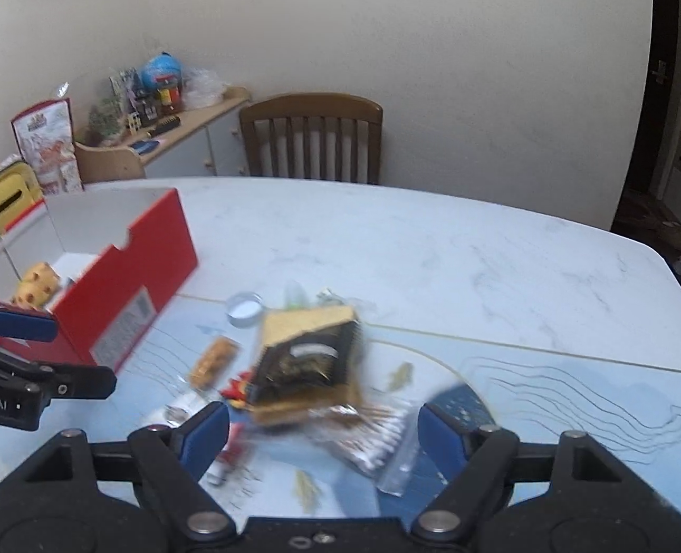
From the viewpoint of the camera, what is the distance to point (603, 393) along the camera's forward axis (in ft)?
0.972

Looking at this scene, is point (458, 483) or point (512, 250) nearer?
point (458, 483)

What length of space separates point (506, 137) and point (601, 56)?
1.442ft

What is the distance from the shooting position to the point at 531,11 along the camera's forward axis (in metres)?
0.843

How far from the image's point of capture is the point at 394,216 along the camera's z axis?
540 mm

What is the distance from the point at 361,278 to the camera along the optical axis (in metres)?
0.436

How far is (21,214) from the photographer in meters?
0.429

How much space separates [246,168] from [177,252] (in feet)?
2.960

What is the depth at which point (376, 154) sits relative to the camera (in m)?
1.141

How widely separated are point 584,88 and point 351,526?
131.1cm

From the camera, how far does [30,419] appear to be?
11.6 centimetres

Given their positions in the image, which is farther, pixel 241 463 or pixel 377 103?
pixel 377 103

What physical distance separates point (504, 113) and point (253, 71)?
0.802m

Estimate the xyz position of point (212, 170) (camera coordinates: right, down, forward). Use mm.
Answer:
(-355, -307, 1044)

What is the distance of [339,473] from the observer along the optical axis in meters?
0.258

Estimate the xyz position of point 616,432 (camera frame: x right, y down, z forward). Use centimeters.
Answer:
(24.5, 12.8, 26.2)

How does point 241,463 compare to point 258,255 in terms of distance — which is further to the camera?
point 258,255
